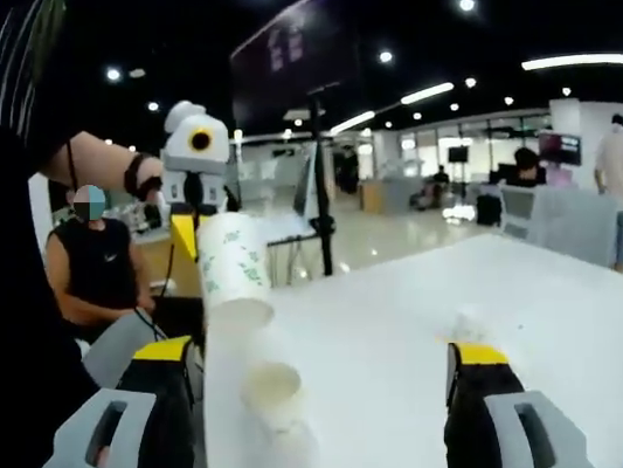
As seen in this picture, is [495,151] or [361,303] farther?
[495,151]

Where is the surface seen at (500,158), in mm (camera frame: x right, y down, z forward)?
(4044, -1634, 4022)

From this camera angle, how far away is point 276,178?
18.448 feet

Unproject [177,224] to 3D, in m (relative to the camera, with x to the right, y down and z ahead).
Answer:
(-0.125, -0.009, 0.207)

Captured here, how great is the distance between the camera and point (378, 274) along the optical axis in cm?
73.4

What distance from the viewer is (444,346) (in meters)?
0.37

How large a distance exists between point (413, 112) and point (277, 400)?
20.197 ft

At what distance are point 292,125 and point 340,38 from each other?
18.092 ft

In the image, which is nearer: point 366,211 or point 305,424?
point 305,424

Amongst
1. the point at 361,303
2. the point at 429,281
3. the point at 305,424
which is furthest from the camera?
the point at 429,281

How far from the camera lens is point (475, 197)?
13.686 ft

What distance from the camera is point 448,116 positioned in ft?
15.20

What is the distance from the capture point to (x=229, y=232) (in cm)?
19.8

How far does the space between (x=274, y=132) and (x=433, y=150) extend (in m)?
3.76

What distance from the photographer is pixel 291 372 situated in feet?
0.84

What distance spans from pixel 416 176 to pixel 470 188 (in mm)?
1222

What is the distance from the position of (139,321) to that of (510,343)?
651 millimetres

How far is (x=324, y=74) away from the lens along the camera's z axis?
0.55m

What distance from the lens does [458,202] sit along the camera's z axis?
4.61 metres

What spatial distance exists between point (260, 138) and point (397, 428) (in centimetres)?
586.1

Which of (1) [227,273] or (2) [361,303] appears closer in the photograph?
(1) [227,273]

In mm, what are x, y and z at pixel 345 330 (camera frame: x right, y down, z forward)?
(69, 198, 482)

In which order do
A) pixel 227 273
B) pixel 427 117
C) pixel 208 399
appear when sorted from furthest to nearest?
pixel 427 117 > pixel 208 399 > pixel 227 273
